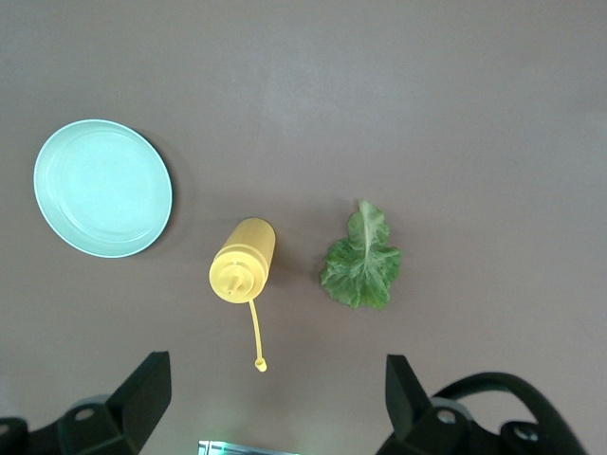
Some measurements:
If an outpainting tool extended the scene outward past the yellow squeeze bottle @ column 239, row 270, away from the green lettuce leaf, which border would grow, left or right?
left
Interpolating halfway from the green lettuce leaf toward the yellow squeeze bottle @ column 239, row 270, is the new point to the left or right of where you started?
left
